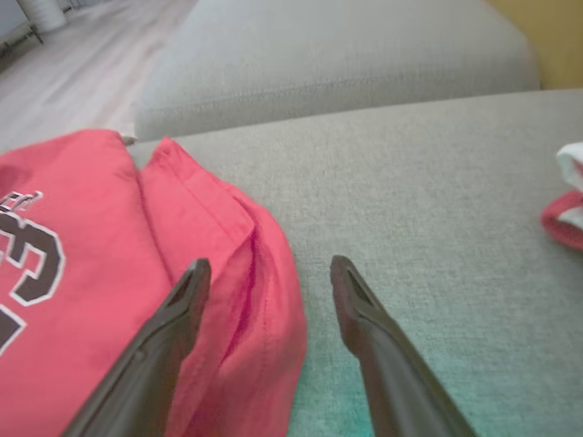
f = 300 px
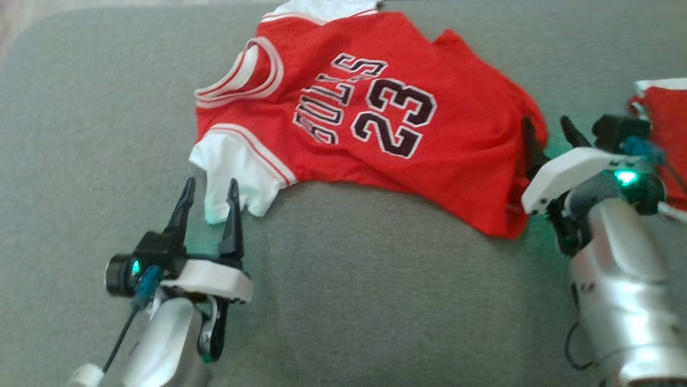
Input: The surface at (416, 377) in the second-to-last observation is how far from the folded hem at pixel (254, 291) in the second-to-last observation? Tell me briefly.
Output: 80 millimeters
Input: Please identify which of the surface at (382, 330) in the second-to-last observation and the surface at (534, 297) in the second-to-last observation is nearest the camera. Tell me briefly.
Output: The surface at (382, 330) in the second-to-last observation sits closer.
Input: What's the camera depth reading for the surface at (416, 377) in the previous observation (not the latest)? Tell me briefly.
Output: Estimated at 63 millimeters.
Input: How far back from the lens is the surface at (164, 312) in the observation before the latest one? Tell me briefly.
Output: The depth is 78 millimeters.
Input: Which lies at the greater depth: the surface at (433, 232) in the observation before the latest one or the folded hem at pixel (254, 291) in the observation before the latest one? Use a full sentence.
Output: The surface at (433, 232) in the observation before the latest one is the more distant one.
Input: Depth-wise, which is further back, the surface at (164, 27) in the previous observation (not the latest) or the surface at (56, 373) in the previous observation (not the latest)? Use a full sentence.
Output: The surface at (164, 27) in the previous observation (not the latest) lies farther out.
